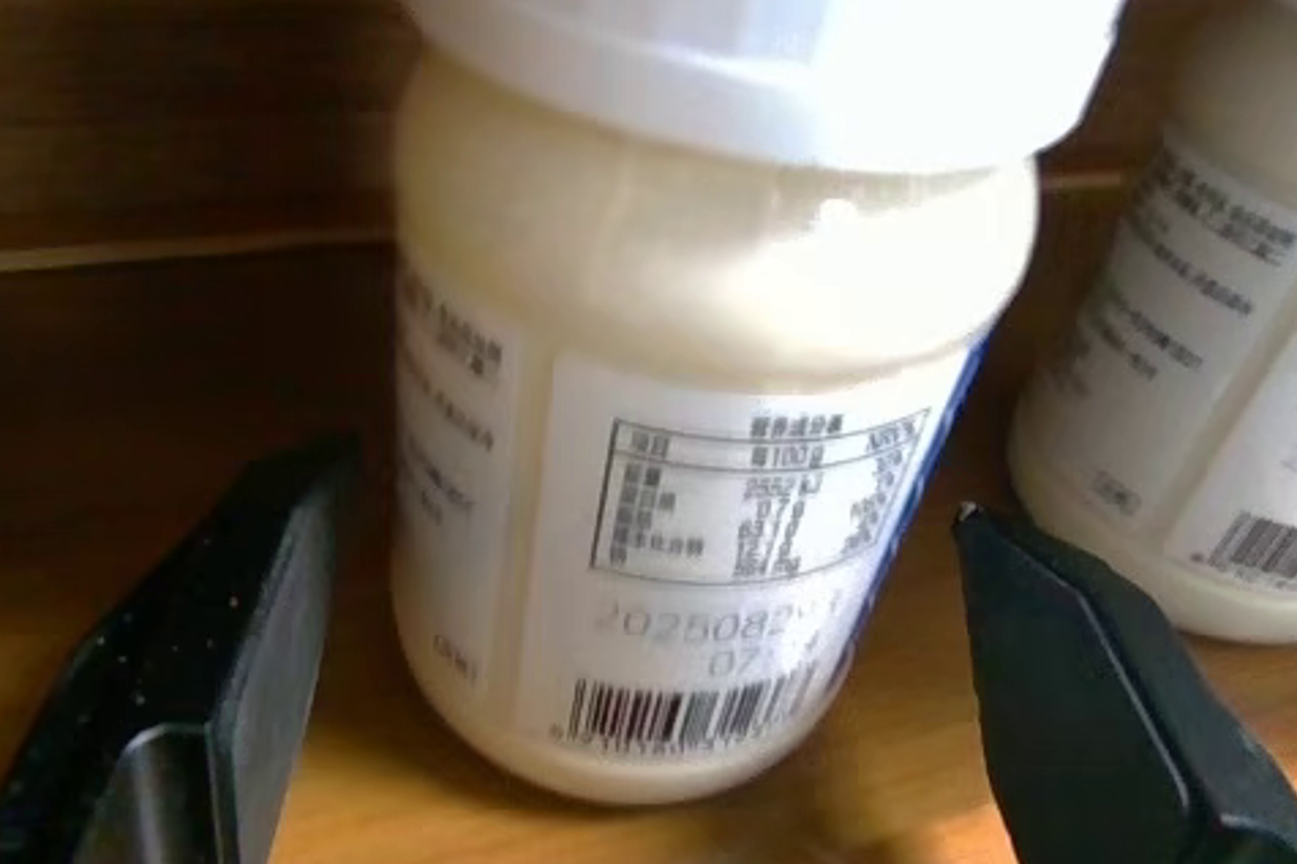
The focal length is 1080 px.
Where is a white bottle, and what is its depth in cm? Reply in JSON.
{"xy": [764, 28], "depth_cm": 6.7}
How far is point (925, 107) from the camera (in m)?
0.072
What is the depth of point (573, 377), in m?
0.084
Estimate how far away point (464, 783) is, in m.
0.119
